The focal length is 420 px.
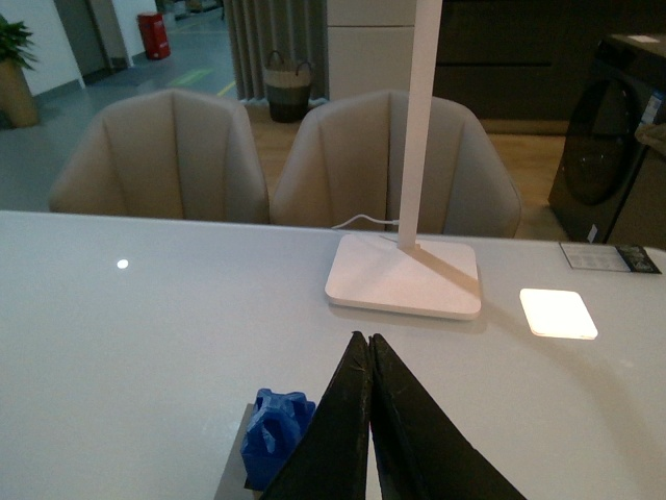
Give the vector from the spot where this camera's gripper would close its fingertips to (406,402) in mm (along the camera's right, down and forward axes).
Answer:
(5, 4, -25)

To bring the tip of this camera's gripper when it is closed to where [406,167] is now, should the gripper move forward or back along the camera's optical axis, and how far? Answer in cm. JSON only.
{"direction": "forward", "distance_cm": 45.8}

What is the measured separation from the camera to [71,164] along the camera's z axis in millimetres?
870

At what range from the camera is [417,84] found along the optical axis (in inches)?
19.62

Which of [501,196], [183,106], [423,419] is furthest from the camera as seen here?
[183,106]

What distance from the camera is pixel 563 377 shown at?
1.581 ft

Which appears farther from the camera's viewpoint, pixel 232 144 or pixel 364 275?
pixel 232 144

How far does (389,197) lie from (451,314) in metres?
0.396

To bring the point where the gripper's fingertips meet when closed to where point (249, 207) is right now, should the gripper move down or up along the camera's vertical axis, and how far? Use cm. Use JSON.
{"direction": "up", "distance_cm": 12.2}

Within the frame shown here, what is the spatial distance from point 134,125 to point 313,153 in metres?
0.424

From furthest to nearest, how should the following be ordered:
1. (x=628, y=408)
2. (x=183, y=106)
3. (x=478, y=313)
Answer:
(x=183, y=106) > (x=478, y=313) > (x=628, y=408)

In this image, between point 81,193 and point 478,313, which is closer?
point 478,313

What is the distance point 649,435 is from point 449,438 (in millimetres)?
491

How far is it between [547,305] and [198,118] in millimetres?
769

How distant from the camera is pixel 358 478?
0.060 meters

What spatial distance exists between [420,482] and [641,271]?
0.723 meters

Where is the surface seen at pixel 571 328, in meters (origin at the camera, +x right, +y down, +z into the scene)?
(0.313, 0.097, 0.540)

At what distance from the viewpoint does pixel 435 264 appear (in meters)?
0.623

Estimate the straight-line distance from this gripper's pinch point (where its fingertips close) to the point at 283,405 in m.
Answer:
0.180

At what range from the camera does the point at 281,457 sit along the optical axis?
267 millimetres

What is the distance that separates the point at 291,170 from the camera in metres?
0.795

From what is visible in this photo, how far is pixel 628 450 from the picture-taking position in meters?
0.409

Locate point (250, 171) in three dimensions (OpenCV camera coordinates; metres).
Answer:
(-0.173, -0.174, 0.861)

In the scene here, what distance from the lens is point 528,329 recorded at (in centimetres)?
54.4

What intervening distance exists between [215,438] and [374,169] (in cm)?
59.8

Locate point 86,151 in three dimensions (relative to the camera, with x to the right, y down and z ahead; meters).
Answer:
(-0.528, -0.222, 0.881)

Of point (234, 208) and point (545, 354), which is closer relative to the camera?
point (545, 354)
